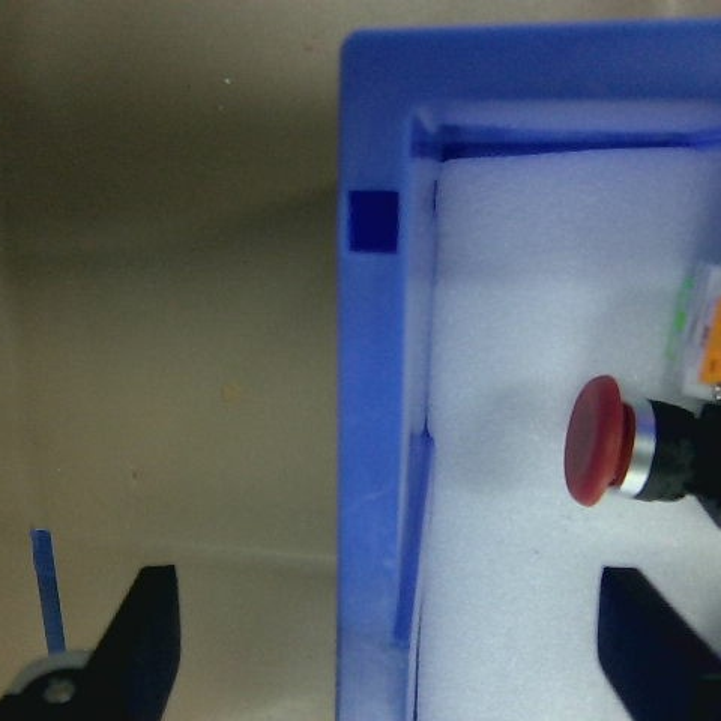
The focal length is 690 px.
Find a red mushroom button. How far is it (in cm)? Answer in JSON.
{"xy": [600, 437], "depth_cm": 19.2}
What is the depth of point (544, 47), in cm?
10.3
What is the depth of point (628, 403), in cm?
19.9
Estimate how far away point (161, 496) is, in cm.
29.7
